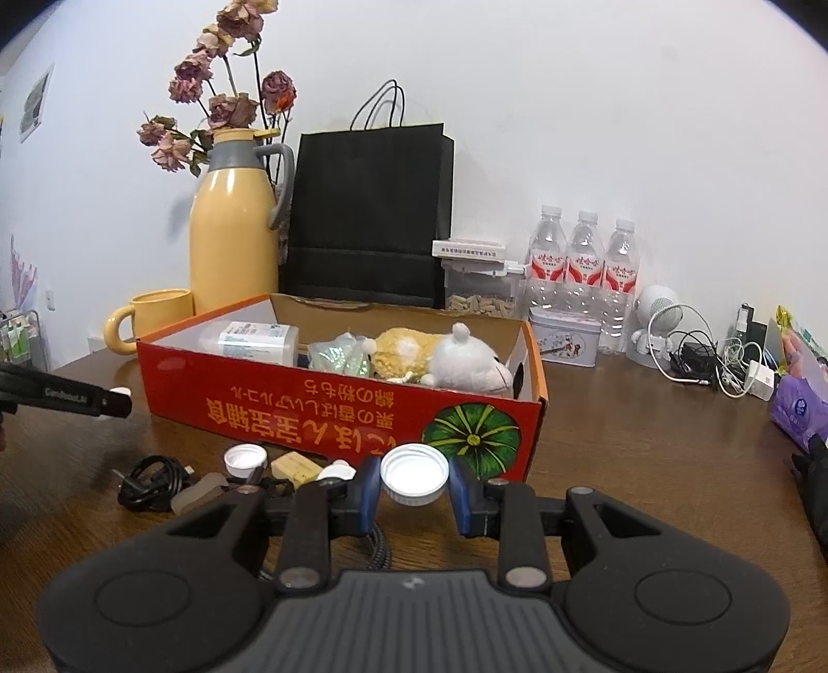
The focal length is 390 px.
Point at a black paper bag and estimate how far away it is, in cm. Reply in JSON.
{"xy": [372, 194], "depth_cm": 53.7}
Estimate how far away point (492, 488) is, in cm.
9.8
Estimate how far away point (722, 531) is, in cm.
18.9
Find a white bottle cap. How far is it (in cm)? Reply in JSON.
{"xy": [412, 470], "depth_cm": 12.6}
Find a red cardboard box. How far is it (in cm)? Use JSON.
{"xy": [352, 419], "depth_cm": 23.9}
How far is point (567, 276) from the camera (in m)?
0.558
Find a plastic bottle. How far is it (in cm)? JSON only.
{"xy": [622, 260], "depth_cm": 53.2}
